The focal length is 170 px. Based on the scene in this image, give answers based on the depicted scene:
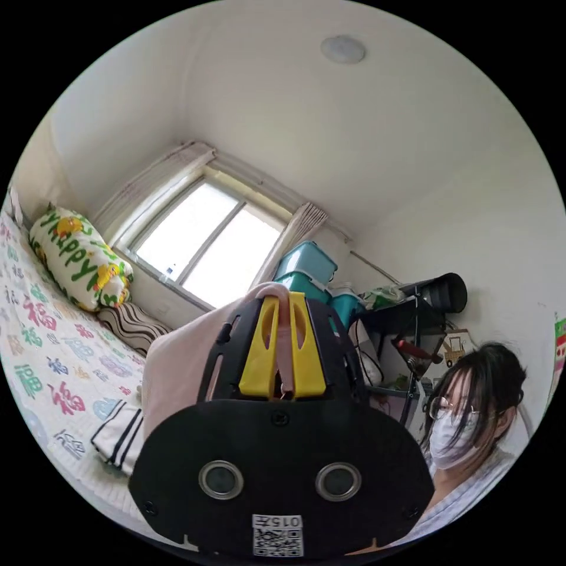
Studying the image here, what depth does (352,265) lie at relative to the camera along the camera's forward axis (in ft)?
7.724

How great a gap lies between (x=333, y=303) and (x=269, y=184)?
6.643 ft

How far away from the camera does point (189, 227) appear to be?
5.857ft

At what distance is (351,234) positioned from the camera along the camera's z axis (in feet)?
8.604

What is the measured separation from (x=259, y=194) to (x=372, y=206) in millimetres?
1690

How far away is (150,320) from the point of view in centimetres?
106.9

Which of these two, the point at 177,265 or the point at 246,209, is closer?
the point at 177,265

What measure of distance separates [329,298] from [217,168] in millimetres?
2390

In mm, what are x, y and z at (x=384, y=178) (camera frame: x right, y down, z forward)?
(1319, -1455, 1673)

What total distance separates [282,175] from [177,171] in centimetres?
147.4

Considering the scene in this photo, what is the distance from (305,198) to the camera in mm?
2367

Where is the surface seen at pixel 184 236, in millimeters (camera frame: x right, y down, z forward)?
(-1221, -629, 1733)

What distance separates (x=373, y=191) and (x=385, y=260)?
1.030 meters

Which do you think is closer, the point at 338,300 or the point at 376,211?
the point at 338,300

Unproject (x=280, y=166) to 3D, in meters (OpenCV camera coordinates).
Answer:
(-0.056, -1.755, 2.017)

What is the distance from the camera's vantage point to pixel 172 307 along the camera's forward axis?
1328 mm

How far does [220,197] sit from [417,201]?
109.18 inches

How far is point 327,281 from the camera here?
1.426 metres

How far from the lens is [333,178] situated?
195.8 cm

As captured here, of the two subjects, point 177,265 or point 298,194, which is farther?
point 298,194

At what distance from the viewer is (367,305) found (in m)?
1.104
